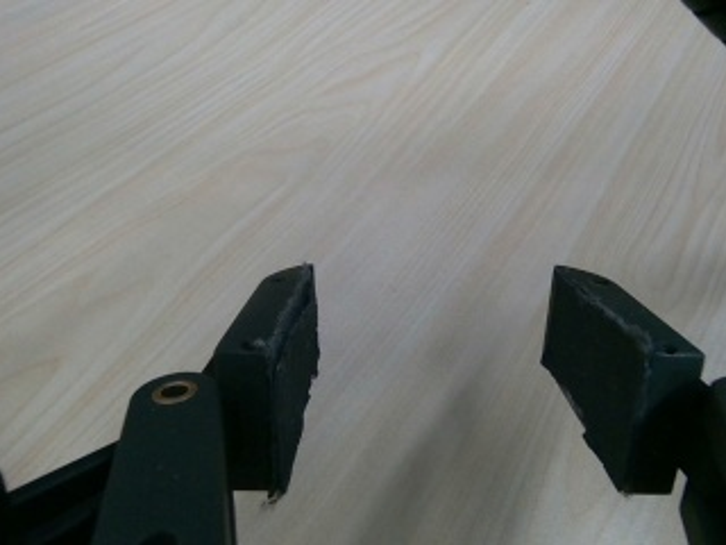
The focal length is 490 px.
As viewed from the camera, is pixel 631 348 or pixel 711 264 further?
pixel 711 264

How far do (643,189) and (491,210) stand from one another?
2.88 inches

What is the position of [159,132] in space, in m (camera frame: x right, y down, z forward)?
(-0.100, -0.069, 0.249)

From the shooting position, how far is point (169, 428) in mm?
64

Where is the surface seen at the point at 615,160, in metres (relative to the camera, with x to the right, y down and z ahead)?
(0.122, -0.054, 0.230)

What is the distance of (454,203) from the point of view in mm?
216

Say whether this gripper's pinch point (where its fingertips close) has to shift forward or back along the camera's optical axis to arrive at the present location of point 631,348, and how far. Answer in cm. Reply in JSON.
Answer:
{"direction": "back", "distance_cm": 4.0}

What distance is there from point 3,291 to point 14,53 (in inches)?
7.06

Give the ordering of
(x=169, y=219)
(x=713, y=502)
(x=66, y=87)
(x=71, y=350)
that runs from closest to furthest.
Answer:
(x=713, y=502)
(x=71, y=350)
(x=169, y=219)
(x=66, y=87)

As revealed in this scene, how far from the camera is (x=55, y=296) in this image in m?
0.193

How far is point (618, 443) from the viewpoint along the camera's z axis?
76mm

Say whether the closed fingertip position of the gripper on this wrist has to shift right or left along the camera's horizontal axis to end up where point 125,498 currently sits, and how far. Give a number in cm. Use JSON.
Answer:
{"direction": "left", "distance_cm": 4.1}

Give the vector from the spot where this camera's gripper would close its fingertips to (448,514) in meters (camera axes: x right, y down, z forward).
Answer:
(0.009, 0.064, 0.031)

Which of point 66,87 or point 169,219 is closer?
point 169,219

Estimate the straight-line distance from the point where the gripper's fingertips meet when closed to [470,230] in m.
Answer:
0.102

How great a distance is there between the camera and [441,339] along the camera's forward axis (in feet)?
0.582

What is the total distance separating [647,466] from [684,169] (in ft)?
0.667

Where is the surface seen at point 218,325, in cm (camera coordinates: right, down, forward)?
(-5.2, 2.0, 18.3)

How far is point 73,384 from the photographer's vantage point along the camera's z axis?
17.1 centimetres

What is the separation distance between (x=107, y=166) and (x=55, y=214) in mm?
32

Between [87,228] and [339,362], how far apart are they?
125mm

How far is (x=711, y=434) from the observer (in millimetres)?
63

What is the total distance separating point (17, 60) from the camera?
29.1 cm

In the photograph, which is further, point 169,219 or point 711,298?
point 169,219

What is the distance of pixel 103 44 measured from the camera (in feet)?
0.982

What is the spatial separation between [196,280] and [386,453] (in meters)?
0.099

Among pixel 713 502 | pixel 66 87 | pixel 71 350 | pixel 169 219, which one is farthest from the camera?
pixel 66 87
